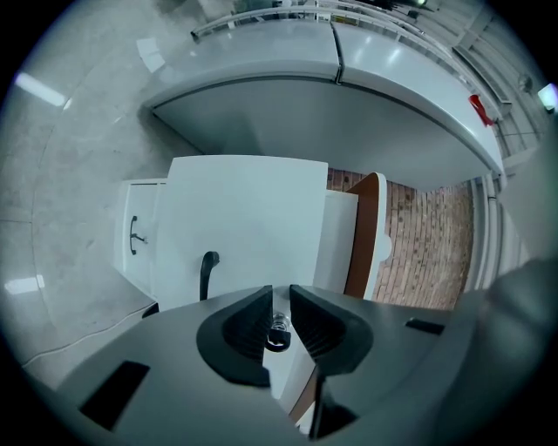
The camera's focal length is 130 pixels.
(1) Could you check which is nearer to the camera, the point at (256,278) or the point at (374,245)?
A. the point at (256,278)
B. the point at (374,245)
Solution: A
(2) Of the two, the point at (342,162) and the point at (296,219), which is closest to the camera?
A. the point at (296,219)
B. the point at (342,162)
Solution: A
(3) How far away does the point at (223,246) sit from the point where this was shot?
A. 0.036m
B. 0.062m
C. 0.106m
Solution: C
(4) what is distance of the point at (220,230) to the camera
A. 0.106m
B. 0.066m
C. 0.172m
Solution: A
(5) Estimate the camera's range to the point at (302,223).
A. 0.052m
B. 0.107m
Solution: B
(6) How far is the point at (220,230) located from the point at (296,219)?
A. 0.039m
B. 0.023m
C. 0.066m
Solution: C
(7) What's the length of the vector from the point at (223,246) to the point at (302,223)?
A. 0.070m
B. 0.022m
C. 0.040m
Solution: A
